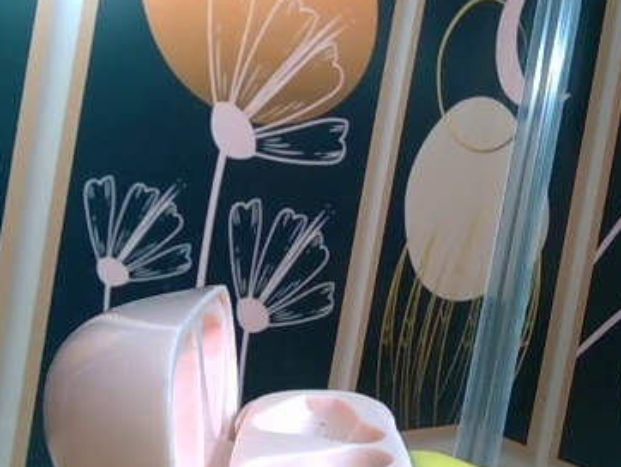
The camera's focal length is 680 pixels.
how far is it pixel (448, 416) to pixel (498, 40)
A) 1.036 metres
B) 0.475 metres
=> B
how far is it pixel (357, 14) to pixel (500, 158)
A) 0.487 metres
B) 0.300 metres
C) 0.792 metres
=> B
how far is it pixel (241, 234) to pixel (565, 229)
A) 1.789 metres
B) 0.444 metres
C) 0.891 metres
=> B
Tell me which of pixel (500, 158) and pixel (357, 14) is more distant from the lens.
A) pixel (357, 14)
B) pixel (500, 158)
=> B
